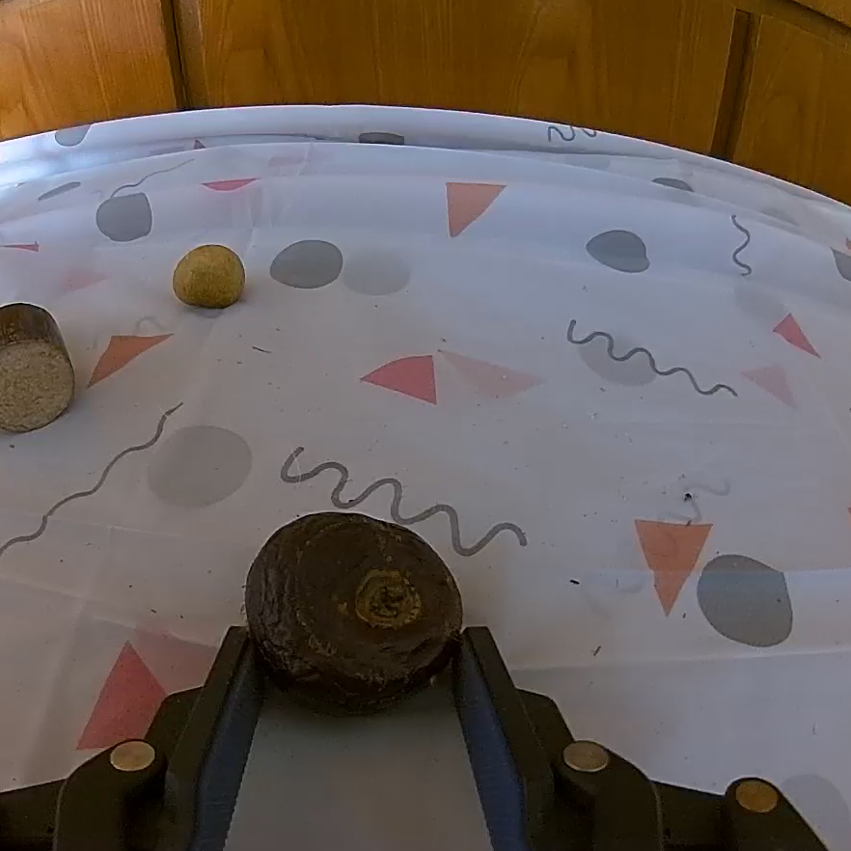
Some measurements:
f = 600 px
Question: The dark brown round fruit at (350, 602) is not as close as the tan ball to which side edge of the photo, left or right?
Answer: Left

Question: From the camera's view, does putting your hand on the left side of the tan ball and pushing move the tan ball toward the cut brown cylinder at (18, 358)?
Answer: No

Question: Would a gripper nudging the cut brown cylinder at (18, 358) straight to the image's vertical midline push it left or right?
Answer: Right

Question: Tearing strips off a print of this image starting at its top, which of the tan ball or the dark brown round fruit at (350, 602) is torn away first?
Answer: The tan ball

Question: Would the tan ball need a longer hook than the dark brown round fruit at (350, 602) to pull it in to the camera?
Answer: Yes

